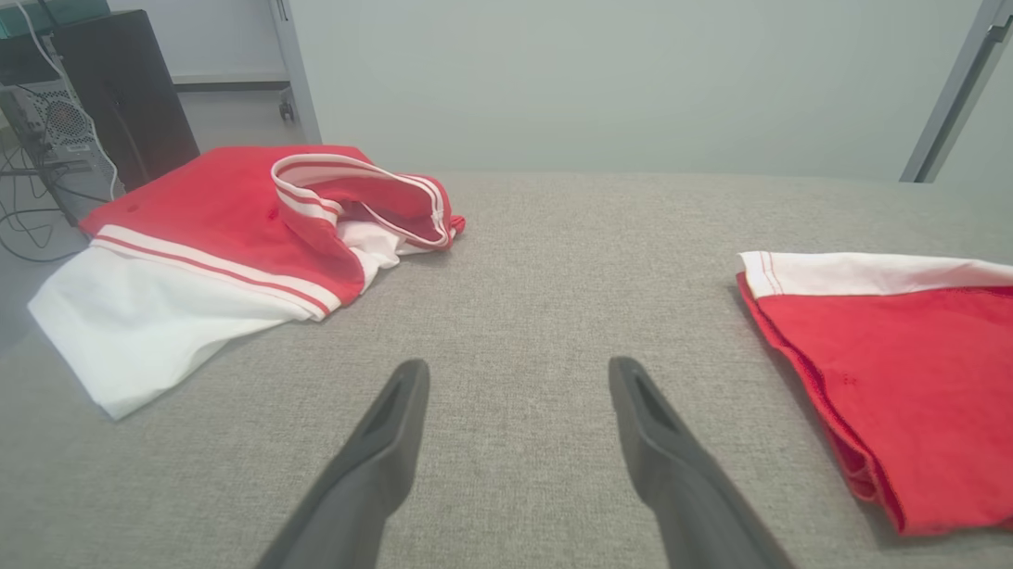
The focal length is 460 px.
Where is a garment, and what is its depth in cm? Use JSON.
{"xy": [244, 246], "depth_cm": 27.9}
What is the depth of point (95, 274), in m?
0.26
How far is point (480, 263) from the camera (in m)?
0.30
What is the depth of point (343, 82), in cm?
67.4
